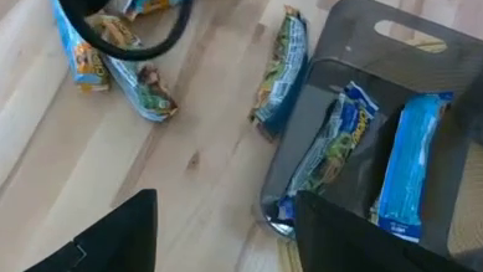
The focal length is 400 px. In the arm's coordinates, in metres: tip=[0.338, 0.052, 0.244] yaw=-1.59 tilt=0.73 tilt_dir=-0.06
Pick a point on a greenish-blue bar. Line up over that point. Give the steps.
Greenish-blue bar: pixel (279, 71)
Going straight down, the gripper lands at: (193, 268)
Gap right in the image ≈ 0.077 m
Gap up in the image ≈ 0.167 m
Image right, in the arm's axes = (cos(yaw), sin(yaw)) = (cos(-1.59), sin(-1.59)) = (-0.019, -1.000)
Image up, in the arm's axes = (-sin(yaw), cos(yaw)) = (1.000, -0.019)
Move = gap right × image right + gap up × image up = 0.077 × (-0.019, -1.000) + 0.167 × (1.000, -0.019) = (0.166, -0.080) m
Target = tip + move = (0.338, 0.052) + (0.166, -0.080) = (0.504, -0.028) m
Length of the move = √(0.166² + (-0.080)²) = 0.184 m
Lined up to begin with (within 0.02 m)? 0.184 ≥ 0.02, so no
